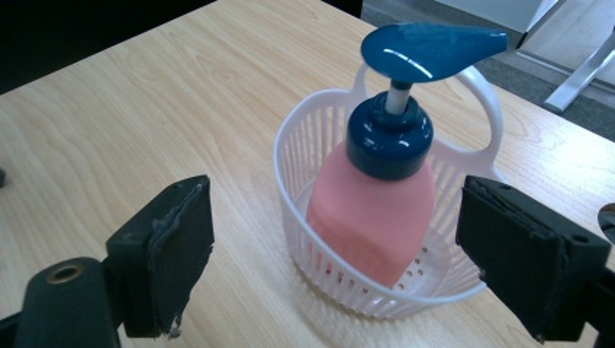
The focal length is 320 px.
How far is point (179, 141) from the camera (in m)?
0.313
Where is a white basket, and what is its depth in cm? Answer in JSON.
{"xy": [441, 280], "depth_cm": 22.0}
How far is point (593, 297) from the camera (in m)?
0.062
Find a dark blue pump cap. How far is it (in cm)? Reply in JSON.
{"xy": [415, 52], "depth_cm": 10.1}
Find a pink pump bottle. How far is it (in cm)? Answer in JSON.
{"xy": [370, 206], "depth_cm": 15.0}
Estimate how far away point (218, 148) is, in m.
0.305
